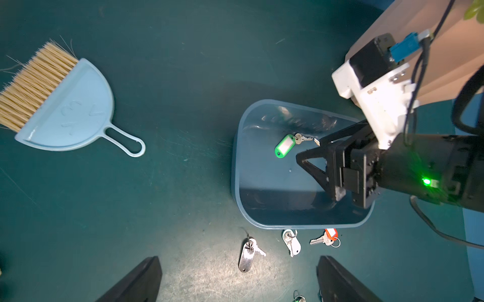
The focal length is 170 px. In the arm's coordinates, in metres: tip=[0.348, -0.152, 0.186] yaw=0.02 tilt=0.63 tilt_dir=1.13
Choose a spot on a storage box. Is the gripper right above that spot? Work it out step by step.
Storage box: pixel (262, 188)
Where the gripper would land: (204, 206)
Gap right in the image ≈ 0.094 m
Gap up in the image ≈ 0.022 m
Image right, in the arm's axes = (cos(yaw), sin(yaw)) = (cos(0.02), sin(0.02)) = (1.000, 0.020)
Image up, in the arm's axes = (-sin(yaw), cos(yaw)) = (-0.020, 1.000)
Move = gap right × image right + gap up × image up = 0.094 × (1.000, 0.020) + 0.022 × (-0.020, 1.000) = (0.094, 0.024) m
New position = tip + move = (0.348, -0.152) + (0.094, 0.024) = (0.442, -0.128) m
Distance to move = √(0.094² + 0.024²) = 0.097 m
Lined up (within 0.02 m)? 0.097 ≥ 0.02, so no
